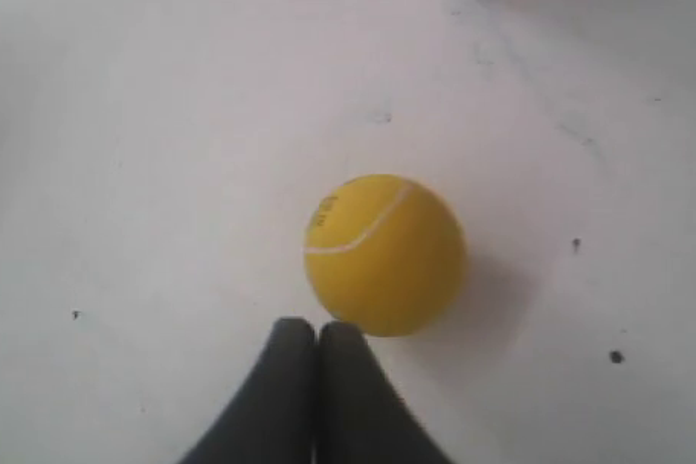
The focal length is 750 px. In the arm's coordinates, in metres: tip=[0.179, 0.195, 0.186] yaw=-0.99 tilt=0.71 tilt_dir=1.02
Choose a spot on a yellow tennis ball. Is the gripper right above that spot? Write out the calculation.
Yellow tennis ball: at (385, 244)
Spot straight below the gripper: (467, 387)
Error right in the picture ≈ -0.016 m
Error up in the picture ≈ 0.044 m
Picture right, in the arm's axes = (cos(yaw), sin(yaw)) = (cos(-0.99), sin(-0.99)) = (0.549, -0.836)
Picture up, in the arm's axes = (-sin(yaw), cos(yaw)) = (0.836, 0.549)
Move = error right · picture right + error up · picture up = -0.016 · (0.549, -0.836) + 0.044 · (0.836, 0.549) = (0.028, 0.038) m
New position = tip + move = (0.179, 0.195) + (0.028, 0.038) = (0.207, 0.233) m
Distance to move = √(0.028² + 0.038²) = 0.047 m
Lined up (within 0.02 m)? 0.047 ≥ 0.02, so no
